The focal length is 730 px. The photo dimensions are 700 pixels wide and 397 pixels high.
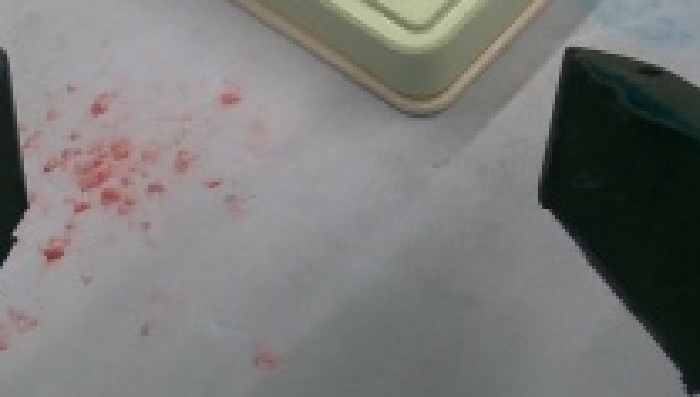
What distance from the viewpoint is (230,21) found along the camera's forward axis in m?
0.168

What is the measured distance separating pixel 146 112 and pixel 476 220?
7.6 centimetres

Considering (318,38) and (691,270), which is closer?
(691,270)

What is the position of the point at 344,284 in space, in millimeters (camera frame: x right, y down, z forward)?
(-1, 15, 136)

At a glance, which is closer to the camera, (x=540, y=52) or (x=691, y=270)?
(x=691, y=270)

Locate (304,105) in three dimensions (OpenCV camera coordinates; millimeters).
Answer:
(-10, -20, 154)

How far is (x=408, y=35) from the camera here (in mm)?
133

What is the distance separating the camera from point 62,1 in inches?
7.15

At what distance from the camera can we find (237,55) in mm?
163

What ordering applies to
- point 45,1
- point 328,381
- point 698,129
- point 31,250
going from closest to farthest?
point 698,129
point 328,381
point 31,250
point 45,1

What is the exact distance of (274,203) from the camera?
0.477ft

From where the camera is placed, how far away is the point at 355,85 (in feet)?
0.506

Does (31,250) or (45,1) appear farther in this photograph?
(45,1)

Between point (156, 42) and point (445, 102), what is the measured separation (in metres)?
0.071

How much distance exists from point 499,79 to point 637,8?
0.031 meters

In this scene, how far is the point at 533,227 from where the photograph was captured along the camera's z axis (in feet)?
0.443

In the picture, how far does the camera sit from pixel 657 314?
9.0 cm

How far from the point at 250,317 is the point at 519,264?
0.160 feet

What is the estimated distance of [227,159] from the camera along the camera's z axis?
15.2cm

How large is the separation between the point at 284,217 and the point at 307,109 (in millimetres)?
25

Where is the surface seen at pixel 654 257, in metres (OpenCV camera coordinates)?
(0.034, 0.006, 0.089)

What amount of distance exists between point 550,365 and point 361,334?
0.101ft

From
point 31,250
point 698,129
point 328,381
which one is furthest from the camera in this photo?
point 31,250
